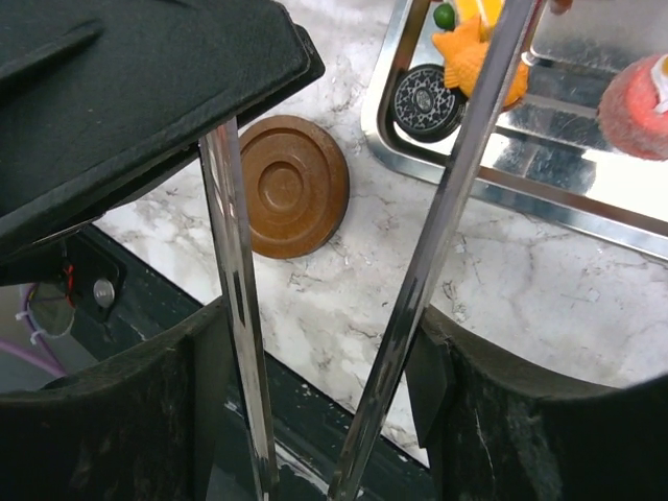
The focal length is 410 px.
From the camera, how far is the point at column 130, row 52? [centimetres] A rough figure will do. That's 7 cm.
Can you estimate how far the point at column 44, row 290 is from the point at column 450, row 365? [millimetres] Around 516 mm, point to point.
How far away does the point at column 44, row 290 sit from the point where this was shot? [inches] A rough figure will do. The depth is 18 in.
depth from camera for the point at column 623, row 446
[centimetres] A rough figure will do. Maybe 4 cm.
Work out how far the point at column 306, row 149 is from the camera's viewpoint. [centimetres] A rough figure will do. It's about 30 cm away.
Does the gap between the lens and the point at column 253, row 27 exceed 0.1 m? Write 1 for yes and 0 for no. 0
